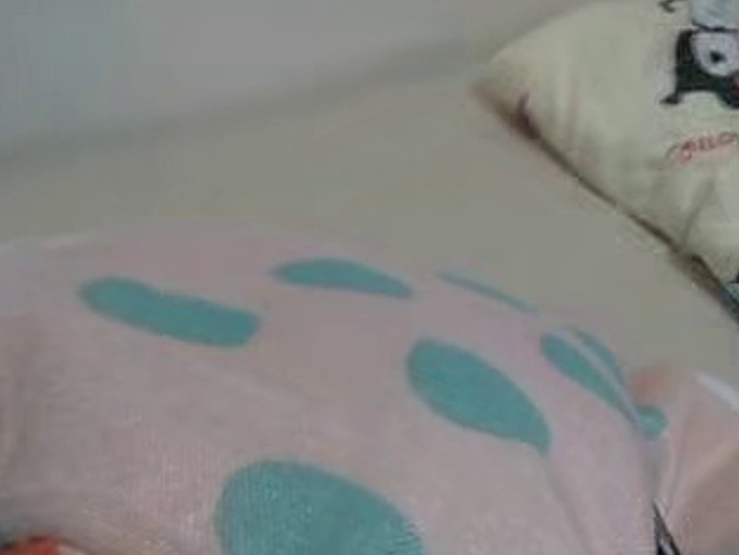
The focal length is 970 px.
What's the distance between the spotted fabric at column 301, row 542 and the spot at column 95, row 364?
0.9 in.
The spot at column 41, row 341 to the spot at column 237, row 518, how far?
0.9 in.
what is distance of the spot at column 360, row 69 to the camera
39.7 in.
Find which of the spot at column 88, row 527 and the spot at column 730, row 360 lies farther from the camera.
The spot at column 730, row 360.
Of the two, the spot at column 685, row 322 and the spotted fabric at column 301, row 542, which one is farther back?
The spot at column 685, row 322.
What's the spatial distance between the spot at column 685, row 322 and the spot at column 730, row 360?
2.0 in.
What's the depth to the spot at column 95, row 364?
2.9 in.
Check whether the distance from the camera to the spot at column 237, row 518 exceeds 1 in. Write 1 for yes and 0 for no.
1
